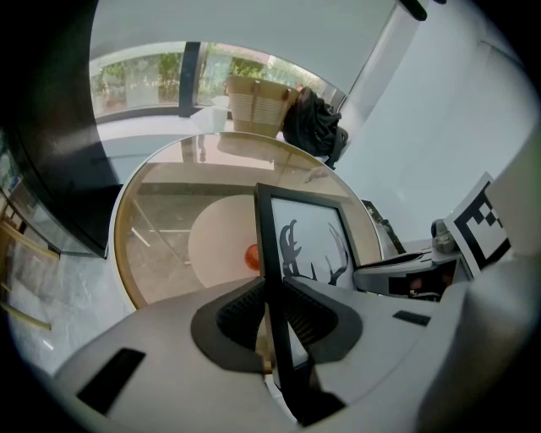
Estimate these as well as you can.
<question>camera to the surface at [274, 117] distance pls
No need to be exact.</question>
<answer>about 51 cm</answer>
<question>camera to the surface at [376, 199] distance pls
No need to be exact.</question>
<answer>about 122 cm</answer>
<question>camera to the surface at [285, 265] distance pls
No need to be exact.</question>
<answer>about 12 cm</answer>
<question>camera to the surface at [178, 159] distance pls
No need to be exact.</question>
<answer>about 28 cm</answer>
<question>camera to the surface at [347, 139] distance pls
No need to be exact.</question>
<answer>about 62 cm</answer>
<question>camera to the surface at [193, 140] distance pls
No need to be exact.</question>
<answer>about 30 cm</answer>
